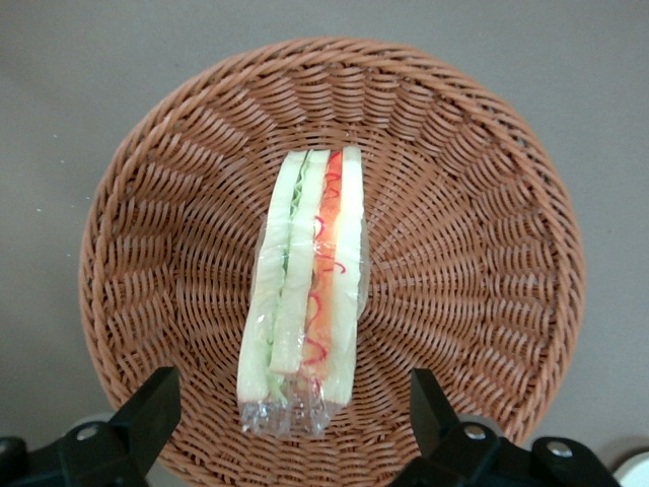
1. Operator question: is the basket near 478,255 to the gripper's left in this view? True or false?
false
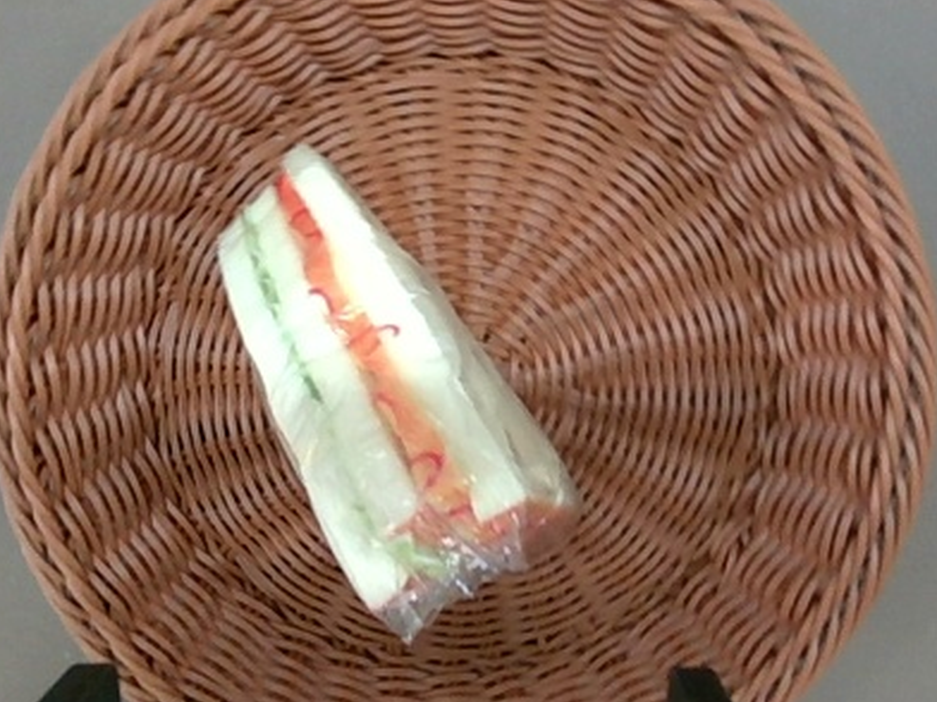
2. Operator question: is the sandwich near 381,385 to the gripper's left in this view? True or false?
true
